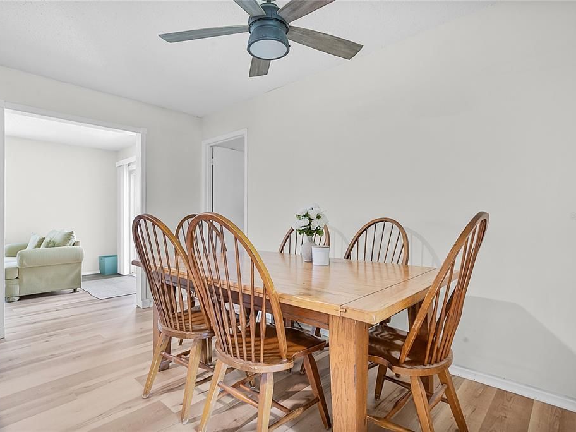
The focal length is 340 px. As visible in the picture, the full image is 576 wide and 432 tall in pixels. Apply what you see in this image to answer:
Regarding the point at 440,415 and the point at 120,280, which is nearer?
the point at 440,415

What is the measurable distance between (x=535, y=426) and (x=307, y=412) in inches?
45.4

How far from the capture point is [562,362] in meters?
1.94

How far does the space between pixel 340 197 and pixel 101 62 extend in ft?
7.88

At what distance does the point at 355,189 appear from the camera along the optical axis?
2903mm

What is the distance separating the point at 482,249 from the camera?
7.25 feet

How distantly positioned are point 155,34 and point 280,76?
3.97 feet

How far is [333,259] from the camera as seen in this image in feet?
7.72

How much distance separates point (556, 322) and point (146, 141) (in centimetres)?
412

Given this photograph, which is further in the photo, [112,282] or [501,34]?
[112,282]

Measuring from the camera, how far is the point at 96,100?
3598 millimetres

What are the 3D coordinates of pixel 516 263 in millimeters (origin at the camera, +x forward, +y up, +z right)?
(2101, -289, 1404)

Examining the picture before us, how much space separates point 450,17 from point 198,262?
2.33 m

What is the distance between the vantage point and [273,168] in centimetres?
363

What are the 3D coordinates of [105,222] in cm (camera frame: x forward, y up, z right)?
(646, -12, -352)

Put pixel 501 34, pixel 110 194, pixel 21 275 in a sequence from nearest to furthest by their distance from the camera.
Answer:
pixel 501 34, pixel 21 275, pixel 110 194

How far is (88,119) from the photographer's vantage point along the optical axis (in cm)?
352

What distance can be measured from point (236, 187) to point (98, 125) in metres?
1.86

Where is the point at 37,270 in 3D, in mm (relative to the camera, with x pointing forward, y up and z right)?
(4405, -710, -3294)

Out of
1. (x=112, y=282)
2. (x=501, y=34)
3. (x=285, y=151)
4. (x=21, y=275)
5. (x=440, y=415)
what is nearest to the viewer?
(x=440, y=415)

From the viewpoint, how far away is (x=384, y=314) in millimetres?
1119

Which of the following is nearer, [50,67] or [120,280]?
[50,67]

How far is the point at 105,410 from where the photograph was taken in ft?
6.03
